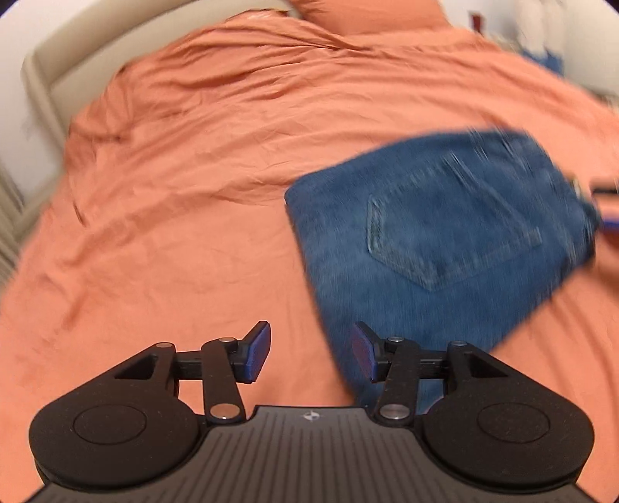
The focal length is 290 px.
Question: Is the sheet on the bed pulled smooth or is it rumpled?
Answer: Rumpled and wrinkled

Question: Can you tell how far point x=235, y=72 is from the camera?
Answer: ~66.8 centimeters.

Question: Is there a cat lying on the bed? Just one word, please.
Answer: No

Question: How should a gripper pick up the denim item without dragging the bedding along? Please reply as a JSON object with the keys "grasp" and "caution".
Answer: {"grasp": "pinch a raised fold or edge of the denim and lift it slowly upward", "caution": "avoid pressing down so hard that the sheet underneath gets pinched too"}

